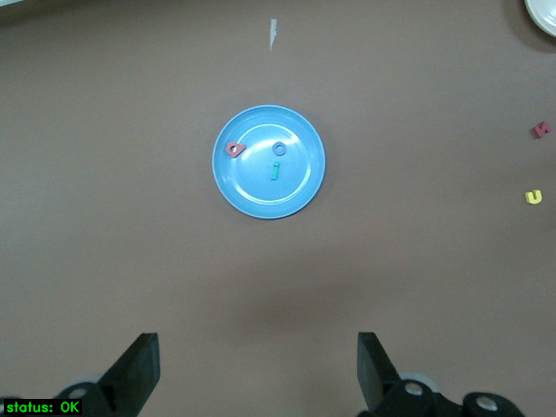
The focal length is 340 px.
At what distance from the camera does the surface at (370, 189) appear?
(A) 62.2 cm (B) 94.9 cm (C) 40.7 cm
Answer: A
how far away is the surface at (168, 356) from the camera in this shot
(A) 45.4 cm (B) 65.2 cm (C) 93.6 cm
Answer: B
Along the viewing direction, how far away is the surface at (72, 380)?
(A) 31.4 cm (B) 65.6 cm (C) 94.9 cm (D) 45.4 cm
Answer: B
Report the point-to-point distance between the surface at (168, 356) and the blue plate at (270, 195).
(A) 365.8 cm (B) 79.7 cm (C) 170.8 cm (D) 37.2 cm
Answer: D
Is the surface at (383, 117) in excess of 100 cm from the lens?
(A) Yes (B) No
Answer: B
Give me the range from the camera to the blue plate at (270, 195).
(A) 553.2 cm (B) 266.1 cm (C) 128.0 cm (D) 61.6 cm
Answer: D
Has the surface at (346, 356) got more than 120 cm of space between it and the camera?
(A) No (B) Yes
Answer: A
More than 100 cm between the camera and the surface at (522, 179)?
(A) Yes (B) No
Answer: B
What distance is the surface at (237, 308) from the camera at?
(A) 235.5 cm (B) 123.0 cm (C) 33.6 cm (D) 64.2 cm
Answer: D
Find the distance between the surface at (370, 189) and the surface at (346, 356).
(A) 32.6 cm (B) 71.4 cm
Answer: A
